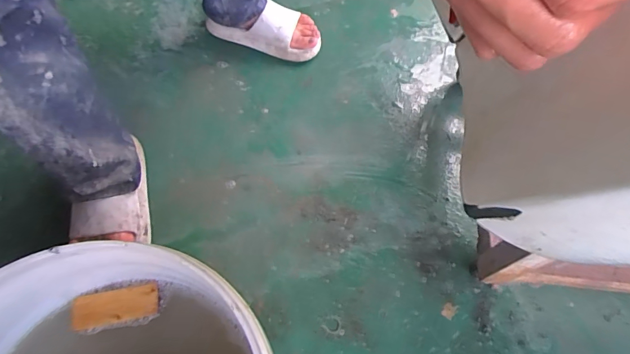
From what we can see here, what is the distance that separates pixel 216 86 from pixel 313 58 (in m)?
0.22

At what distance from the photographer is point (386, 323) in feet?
2.13

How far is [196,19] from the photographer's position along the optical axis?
92.9 centimetres

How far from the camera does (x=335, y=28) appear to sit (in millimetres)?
942

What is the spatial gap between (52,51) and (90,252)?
0.857 feet

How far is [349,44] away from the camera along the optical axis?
36.58 inches

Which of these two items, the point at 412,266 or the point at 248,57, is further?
the point at 248,57

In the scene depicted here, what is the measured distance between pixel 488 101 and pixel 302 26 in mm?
727

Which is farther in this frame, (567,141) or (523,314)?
(523,314)

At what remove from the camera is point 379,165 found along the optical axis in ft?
2.57

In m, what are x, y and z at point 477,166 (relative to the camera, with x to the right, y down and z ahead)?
(0.090, -0.006, 0.220)

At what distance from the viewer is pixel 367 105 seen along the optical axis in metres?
0.86

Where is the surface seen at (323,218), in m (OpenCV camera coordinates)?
(0.016, 0.076, 0.729)

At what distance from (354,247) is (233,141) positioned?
1.031ft

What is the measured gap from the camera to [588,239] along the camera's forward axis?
6.98 inches

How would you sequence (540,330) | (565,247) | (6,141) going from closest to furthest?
(565,247), (540,330), (6,141)

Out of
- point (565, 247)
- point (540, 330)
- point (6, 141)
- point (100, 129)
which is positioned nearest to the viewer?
point (565, 247)

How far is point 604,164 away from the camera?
0.495 feet

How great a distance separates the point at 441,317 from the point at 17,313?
577mm

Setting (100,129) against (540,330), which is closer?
(100,129)

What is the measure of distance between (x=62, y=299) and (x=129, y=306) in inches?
2.54

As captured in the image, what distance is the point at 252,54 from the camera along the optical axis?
903mm

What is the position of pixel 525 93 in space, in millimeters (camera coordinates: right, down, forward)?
(104, -41, 196)
